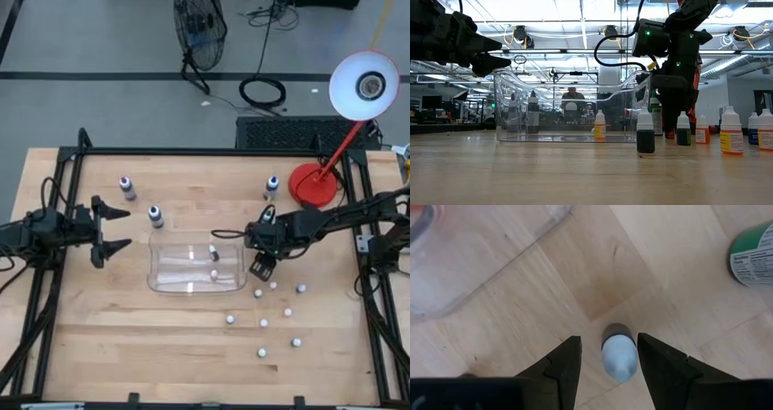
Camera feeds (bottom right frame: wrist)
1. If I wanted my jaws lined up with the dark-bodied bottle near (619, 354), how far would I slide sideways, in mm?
1 millimeter right to line up with the dark-bodied bottle near (619, 354).
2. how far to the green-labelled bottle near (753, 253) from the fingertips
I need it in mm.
It measures 82 millimeters.
